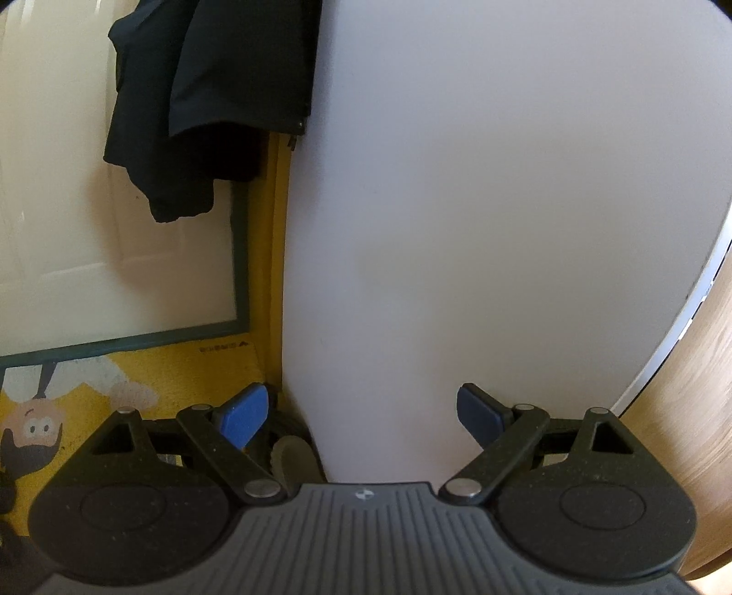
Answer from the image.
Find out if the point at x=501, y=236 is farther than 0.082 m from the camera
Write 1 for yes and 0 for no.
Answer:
1
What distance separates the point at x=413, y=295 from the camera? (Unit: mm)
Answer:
236 mm.
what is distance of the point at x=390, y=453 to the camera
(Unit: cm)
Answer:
29.9 cm.
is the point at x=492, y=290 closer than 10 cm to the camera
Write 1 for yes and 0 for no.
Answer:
0
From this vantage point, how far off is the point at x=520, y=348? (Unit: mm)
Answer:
155 mm.
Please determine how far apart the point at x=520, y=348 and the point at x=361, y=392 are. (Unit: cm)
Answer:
21.5 cm.
